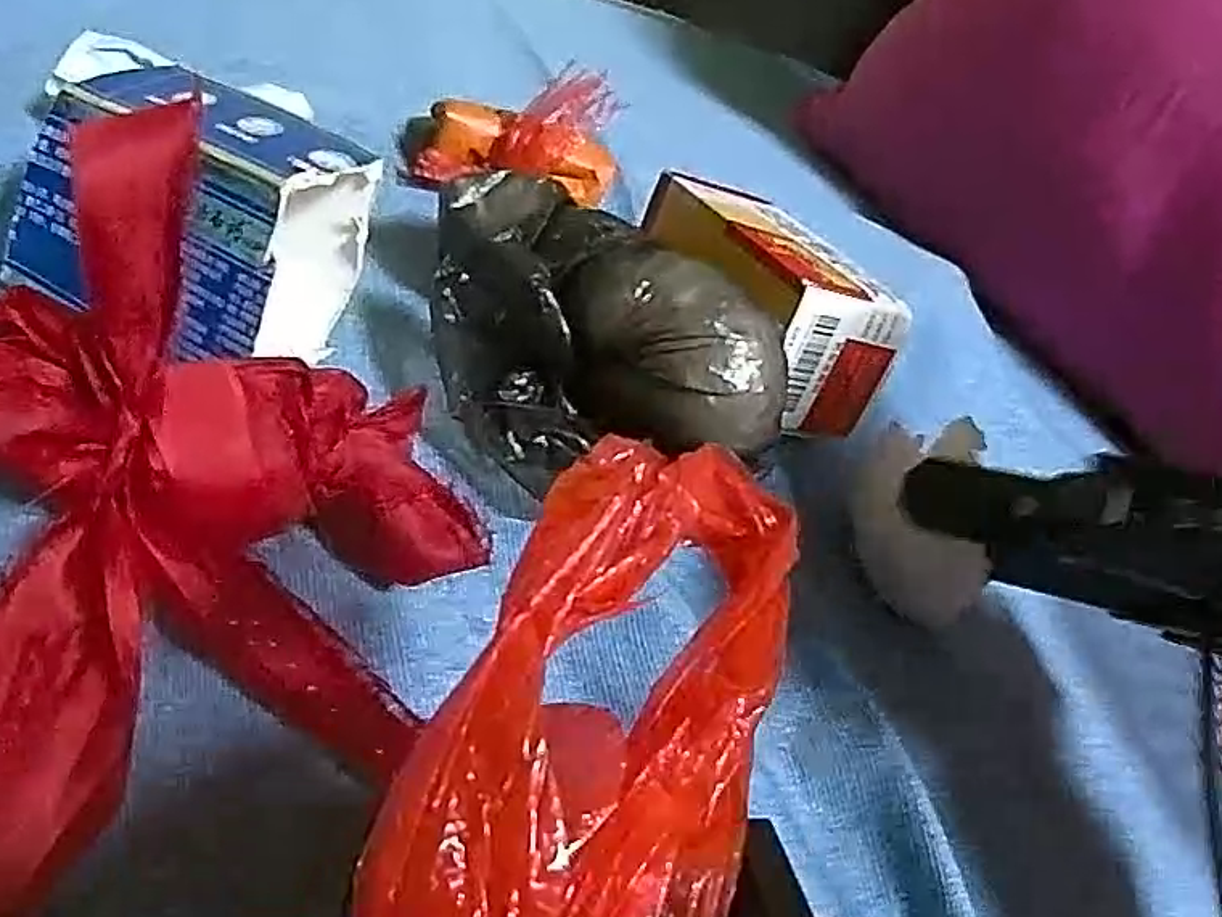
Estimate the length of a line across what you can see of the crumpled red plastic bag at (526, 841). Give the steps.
Actual size ~ 4.1 cm
Opposite edges: (366, 838), (746, 846)
Size in the image = sqrt((746 - 366)**2 + (846 - 838)**2) = 380 px
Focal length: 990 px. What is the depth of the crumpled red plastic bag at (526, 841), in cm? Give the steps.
Depth = focal length * actual size / size in the image = 990 * 4.1 / 380 = 10.7 cm
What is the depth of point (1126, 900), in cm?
24.5
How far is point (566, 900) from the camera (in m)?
0.10
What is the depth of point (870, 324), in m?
0.26
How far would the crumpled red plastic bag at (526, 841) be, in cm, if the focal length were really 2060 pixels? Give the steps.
Depth = focal length * actual size / size in the image = 2060 * 4.1 / 380 = 22.2 cm
